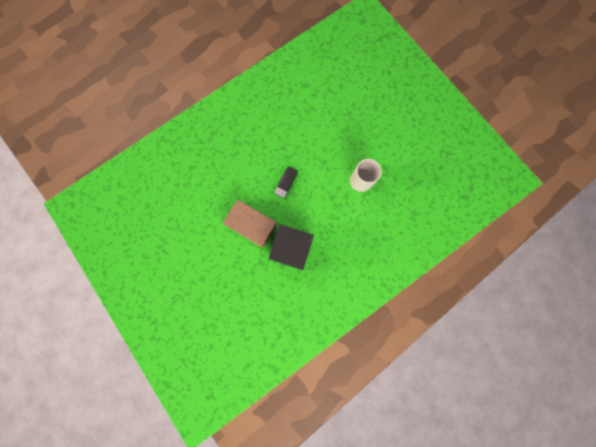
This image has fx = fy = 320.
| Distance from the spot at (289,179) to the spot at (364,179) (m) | 0.101 |
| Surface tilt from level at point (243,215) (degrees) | 0 |
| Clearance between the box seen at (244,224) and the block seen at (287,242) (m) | 0.007 |
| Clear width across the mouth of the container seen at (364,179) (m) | 0.028 |
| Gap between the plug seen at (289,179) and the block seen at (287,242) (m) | 0.042 |
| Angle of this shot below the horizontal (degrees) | 81 |
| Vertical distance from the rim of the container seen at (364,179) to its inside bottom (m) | 0.035 |
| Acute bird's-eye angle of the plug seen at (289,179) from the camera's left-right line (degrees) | 63 |
